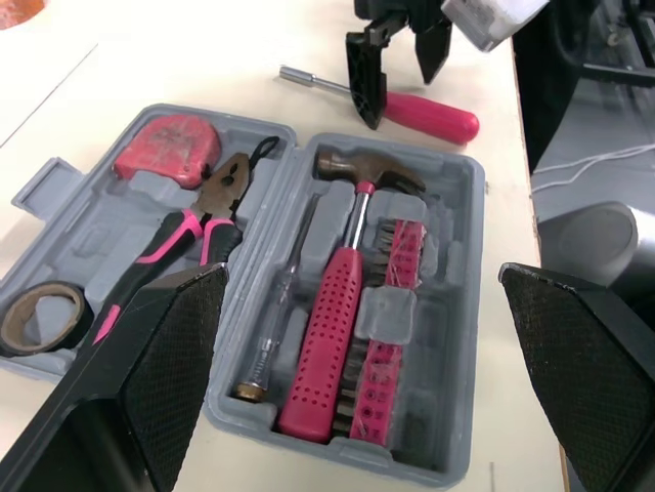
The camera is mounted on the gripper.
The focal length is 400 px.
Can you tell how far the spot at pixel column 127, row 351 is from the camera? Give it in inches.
2.3

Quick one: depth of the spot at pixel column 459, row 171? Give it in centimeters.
26.9

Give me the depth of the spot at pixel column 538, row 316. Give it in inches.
3.4

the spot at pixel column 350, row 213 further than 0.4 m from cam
No

